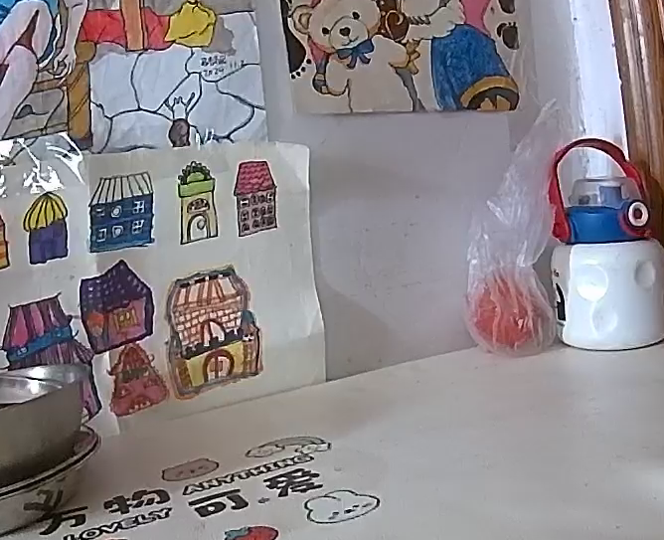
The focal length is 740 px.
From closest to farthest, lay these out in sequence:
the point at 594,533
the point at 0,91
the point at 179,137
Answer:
the point at 594,533 → the point at 0,91 → the point at 179,137

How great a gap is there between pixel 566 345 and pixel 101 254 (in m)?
0.429

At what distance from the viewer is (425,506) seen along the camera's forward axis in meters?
0.368

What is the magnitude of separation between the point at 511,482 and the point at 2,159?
0.447m

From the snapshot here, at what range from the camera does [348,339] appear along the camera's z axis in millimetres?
675

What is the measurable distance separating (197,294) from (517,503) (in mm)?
348

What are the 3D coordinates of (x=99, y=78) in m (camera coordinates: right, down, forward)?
(-0.190, -0.164, 0.577)

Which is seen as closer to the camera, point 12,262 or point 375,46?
point 12,262

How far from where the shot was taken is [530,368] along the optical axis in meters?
0.621

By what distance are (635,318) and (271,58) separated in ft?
1.310

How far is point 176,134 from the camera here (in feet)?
1.984

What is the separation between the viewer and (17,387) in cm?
48.9

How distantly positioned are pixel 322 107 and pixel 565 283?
0.272 metres

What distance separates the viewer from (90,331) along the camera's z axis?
57.5 centimetres

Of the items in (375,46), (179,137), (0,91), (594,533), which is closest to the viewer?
(594,533)

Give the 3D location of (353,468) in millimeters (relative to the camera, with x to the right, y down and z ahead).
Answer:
(13, 122, 442)

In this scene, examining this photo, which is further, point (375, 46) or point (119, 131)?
point (375, 46)

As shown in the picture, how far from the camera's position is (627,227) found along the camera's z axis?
0.624 metres

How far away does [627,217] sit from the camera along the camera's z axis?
622 millimetres

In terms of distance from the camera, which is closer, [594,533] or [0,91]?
[594,533]

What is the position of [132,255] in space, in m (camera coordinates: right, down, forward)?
(-0.163, -0.016, 0.591)

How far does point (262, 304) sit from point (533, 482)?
0.320m

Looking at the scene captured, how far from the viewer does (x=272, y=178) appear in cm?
64.0
